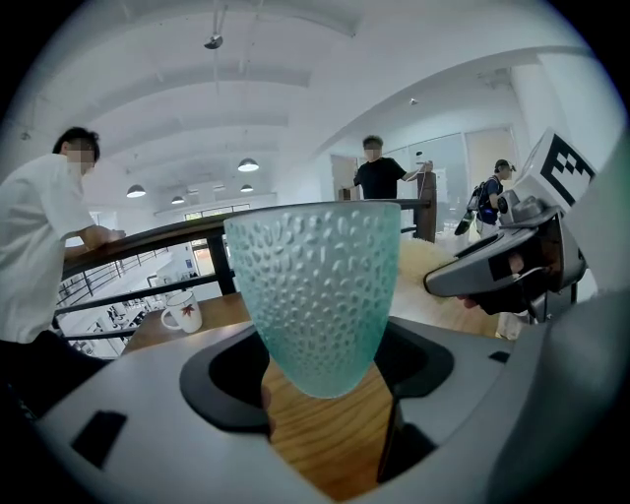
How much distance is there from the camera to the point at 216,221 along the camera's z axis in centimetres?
47.3

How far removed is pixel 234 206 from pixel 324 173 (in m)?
3.564

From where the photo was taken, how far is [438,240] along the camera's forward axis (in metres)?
2.899

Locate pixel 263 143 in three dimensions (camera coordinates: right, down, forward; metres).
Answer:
(-1.380, -2.799, 3.329)

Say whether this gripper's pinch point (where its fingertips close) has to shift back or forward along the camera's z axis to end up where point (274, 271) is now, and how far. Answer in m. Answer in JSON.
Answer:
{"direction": "back", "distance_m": 0.048}

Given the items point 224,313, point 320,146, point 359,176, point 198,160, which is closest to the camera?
point 224,313

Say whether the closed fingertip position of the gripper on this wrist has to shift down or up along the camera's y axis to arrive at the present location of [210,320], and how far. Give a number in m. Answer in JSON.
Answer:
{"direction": "down", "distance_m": 0.153}

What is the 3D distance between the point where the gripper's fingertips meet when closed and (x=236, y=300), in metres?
0.456

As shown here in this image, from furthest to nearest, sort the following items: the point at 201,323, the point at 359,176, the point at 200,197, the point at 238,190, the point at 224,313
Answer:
the point at 238,190 > the point at 200,197 > the point at 359,176 > the point at 224,313 > the point at 201,323

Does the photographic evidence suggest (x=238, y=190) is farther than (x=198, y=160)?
Yes

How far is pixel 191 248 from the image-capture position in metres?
4.351

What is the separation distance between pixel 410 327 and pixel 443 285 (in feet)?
0.210

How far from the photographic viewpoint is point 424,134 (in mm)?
2360

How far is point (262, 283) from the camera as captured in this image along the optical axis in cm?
6.6

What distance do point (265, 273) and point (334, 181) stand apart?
11.726 feet

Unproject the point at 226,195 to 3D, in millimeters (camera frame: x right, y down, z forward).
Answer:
(-3081, -1867, 4569)

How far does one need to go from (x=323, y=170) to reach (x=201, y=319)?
11.201ft

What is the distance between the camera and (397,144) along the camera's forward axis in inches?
117.63

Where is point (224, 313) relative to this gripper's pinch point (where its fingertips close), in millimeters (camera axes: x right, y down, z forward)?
(-279, 140, 275)

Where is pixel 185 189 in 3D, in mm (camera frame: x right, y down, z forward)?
(-4068, -1867, 3595)

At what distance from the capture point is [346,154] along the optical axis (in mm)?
3226

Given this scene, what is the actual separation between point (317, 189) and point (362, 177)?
1.687 meters

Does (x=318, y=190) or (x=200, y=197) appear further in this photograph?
(x=200, y=197)

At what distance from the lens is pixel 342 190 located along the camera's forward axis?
2.226m

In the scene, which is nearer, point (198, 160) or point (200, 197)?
point (198, 160)

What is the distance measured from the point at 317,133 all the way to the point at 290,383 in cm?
311.7

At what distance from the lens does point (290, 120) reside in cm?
280.4
